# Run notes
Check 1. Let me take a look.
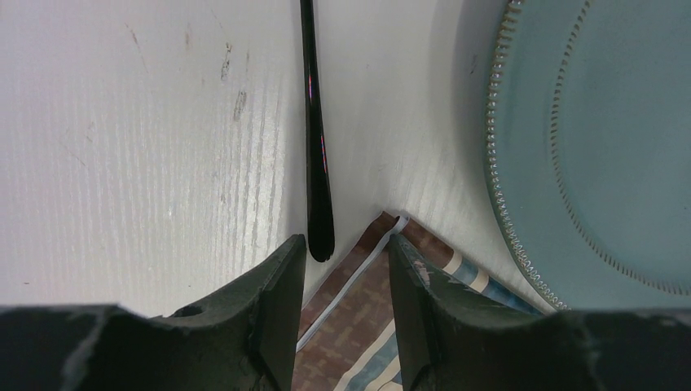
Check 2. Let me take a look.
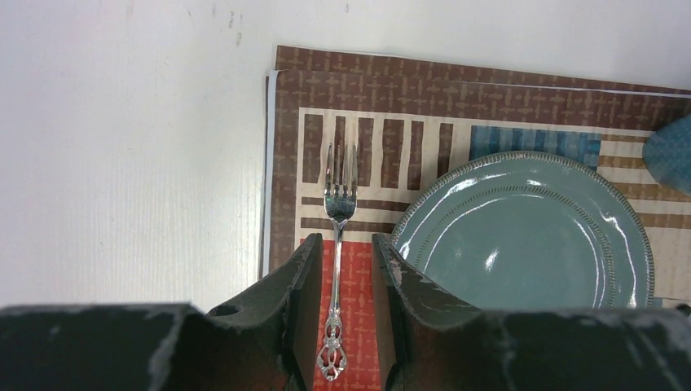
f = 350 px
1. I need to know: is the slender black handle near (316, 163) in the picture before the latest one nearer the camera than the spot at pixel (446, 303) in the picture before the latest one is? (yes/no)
no
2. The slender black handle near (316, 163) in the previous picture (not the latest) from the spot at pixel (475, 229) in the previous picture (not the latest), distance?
Looks like 7.4 centimeters.
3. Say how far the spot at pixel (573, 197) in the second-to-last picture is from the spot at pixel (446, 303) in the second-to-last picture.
9.4 centimeters
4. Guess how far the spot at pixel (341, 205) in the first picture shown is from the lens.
14.8 centimeters, roughly.
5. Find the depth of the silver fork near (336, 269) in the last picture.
Close to 29.6 centimeters.
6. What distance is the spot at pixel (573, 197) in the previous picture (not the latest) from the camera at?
Around 13.8 centimeters.
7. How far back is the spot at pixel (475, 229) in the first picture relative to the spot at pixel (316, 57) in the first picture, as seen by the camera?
2.4 centimeters behind.
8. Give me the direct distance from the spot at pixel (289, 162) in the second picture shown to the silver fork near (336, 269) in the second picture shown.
Close to 9.7 centimeters.
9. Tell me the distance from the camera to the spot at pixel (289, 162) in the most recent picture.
It's about 28.8 centimeters away.
